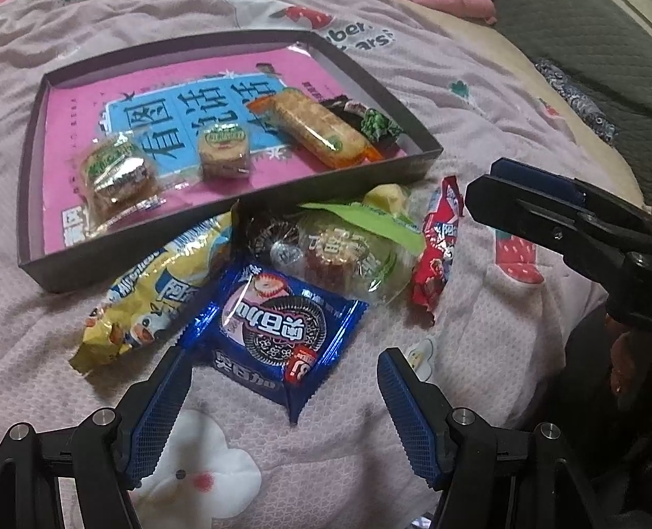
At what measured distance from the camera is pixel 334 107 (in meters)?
0.24

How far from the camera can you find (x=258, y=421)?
0.14m

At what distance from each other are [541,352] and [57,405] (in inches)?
12.84

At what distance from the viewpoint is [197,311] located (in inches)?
6.06

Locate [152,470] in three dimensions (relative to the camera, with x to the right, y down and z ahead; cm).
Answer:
(-4.6, 5.8, 6.5)

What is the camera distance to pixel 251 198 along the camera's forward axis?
164 mm

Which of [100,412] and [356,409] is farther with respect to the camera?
[356,409]

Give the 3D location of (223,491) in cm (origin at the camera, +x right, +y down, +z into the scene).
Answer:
(-4.4, 10.7, 11.7)

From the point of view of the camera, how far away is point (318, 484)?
133mm

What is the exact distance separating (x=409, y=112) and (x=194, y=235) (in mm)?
215

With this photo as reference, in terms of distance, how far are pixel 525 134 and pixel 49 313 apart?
557mm

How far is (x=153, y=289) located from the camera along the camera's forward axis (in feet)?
0.44

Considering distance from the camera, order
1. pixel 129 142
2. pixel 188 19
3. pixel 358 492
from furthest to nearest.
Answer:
pixel 188 19 > pixel 129 142 > pixel 358 492

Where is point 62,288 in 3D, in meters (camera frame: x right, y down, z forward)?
(-0.143, 0.013, 0.131)

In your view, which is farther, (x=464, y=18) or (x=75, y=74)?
(x=464, y=18)

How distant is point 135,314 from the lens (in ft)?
0.42

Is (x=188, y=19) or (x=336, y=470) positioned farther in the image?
(x=188, y=19)

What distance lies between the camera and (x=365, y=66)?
0.33m

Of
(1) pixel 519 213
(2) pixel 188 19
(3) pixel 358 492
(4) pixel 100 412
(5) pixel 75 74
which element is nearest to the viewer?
(4) pixel 100 412

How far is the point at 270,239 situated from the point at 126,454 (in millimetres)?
119

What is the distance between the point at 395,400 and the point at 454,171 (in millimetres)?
228

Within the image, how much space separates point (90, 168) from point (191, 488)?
0.18m

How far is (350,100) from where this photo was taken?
0.25 m
